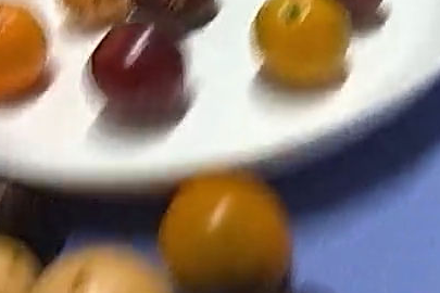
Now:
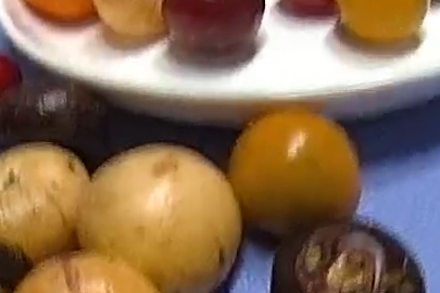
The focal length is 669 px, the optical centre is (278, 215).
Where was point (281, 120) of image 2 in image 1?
[204, 192]
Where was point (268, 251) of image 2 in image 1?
out of view
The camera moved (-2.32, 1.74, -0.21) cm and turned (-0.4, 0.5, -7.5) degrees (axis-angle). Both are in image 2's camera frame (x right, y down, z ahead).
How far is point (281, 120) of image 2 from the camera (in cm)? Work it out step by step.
Same point in image 1: (204, 192)
Lens distortion: small
With the camera's turn undone = (204, 192) rotated by (0.4, -0.5, 7.5) degrees = (202, 177)
Parallax in x = 202 - 281 = -79 px
Pixels from centre = 202 - 278 = -76 px
Depth = (focal length * move right - pixels from centre * move ahead) / parallax = (669 * (-2.32) - (-76) * (-0.21)) / (-79) = (-1552.08 - 15.96) / (-79) = -1568.04 / (-79) = 19.8 cm
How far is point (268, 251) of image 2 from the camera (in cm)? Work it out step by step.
Same point in image 1: out of view, so can't triangulate
Depth by eye: about 20.4 cm
